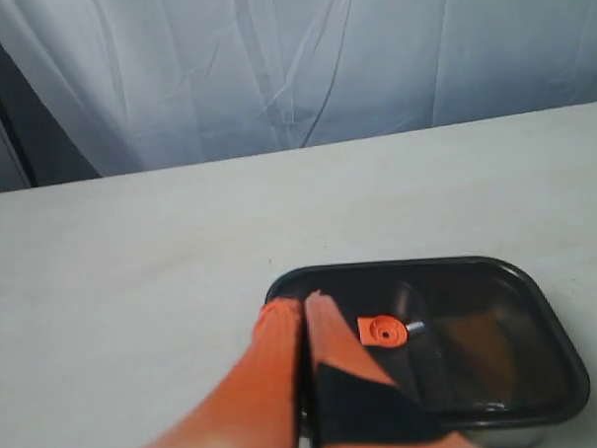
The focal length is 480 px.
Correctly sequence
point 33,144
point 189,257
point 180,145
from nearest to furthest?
point 189,257
point 180,145
point 33,144

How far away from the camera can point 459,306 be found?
0.423m

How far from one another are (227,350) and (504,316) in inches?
9.46

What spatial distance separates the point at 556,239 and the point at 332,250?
0.243 meters

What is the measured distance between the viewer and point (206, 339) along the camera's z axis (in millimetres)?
454

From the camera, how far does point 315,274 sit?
1.407 feet

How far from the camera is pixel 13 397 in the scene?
1.371 ft

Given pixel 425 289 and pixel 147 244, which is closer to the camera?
pixel 425 289

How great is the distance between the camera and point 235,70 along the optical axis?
26.85 inches

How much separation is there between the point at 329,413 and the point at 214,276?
45.6cm

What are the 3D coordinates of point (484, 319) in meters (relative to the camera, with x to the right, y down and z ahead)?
(0.153, 0.078, 0.409)

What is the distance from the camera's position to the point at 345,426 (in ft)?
0.218

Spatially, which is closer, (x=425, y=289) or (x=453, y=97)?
(x=425, y=289)

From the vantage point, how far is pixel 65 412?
404mm

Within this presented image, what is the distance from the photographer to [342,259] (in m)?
0.523

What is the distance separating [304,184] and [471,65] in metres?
0.341

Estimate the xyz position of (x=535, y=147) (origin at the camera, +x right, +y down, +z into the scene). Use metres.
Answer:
(0.329, -0.107, 0.678)

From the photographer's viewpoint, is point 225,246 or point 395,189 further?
point 395,189

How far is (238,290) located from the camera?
1.634ft

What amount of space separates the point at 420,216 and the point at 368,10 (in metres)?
0.306

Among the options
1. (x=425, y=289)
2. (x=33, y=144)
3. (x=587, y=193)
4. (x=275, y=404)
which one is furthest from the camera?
(x=33, y=144)

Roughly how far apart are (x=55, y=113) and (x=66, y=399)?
17.71 inches

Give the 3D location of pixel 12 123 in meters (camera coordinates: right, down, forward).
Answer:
(-0.537, -0.188, 0.912)
